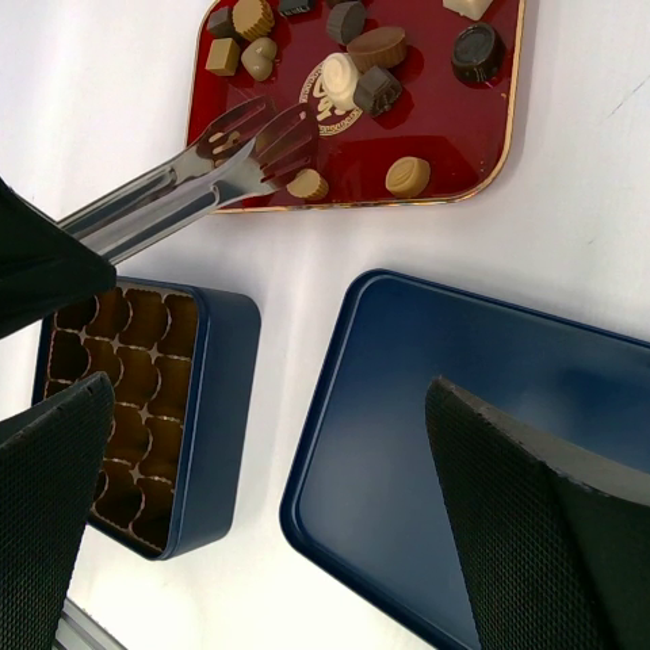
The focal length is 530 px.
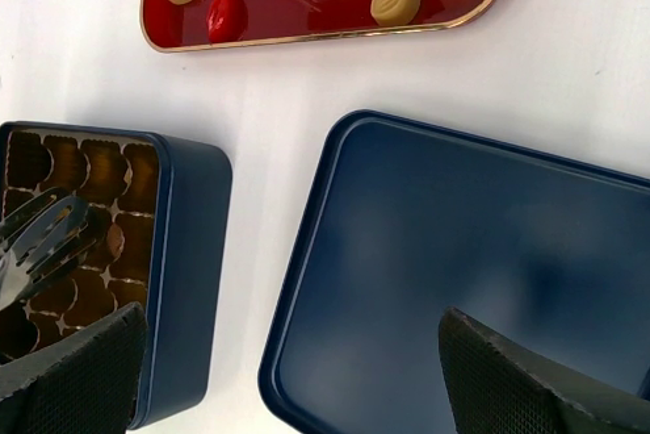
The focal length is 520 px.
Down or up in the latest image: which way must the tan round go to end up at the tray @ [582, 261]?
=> down
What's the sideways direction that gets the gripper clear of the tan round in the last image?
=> left
